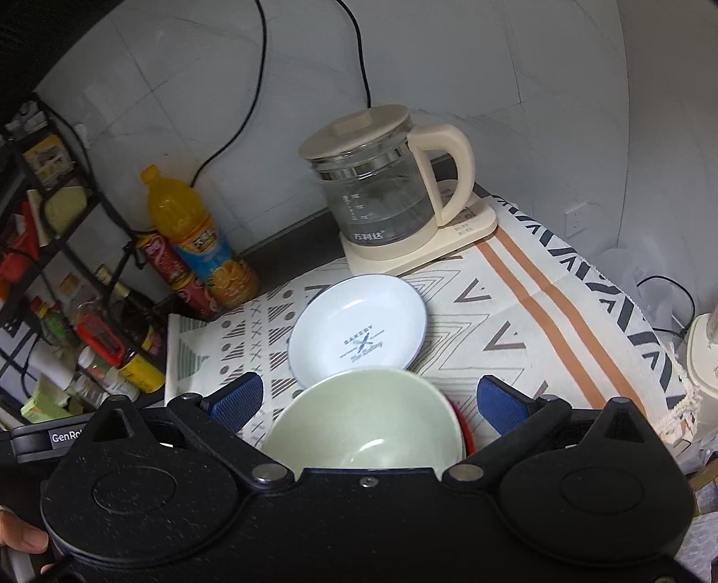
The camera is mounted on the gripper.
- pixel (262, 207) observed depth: 21.4 in
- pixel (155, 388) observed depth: 17.7 in
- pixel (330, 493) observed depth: 2.0 in
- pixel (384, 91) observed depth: 18.3 in
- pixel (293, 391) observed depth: 15.5 in
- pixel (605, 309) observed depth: 11.8 in
